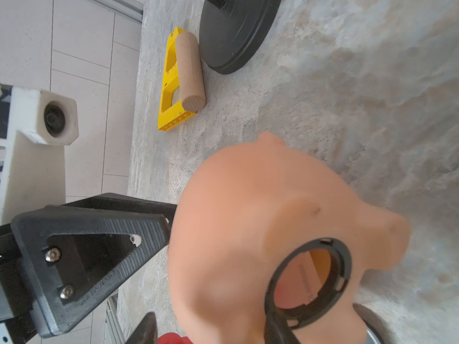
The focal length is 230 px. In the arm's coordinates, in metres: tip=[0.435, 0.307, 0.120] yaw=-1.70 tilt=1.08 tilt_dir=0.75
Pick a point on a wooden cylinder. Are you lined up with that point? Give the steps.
Wooden cylinder: pixel (189, 71)
Where the gripper would land if lowered straight down: (336, 287)
Offset right in the picture: about -0.148 m
Offset up in the picture: about 0.214 m
Picture right, in the arm's axes = (cos(yaw), sin(yaw)) = (cos(-1.70), sin(-1.70)) = (-0.129, -0.992)
Picture up, in the arm's axes = (-sin(yaw), cos(yaw)) = (0.992, -0.129)
Move = offset right * picture right + offset up * picture up = -0.148 * (-0.129, -0.992) + 0.214 * (0.992, -0.129) = (0.231, 0.119) m
Target = tip + move = (0.435, 0.307) + (0.231, 0.119) = (0.666, 0.426) m
Length of the move = sqrt(0.231^2 + 0.119^2) = 0.260 m
Lined up (within 0.02 m)? 0.260 >= 0.02, so no
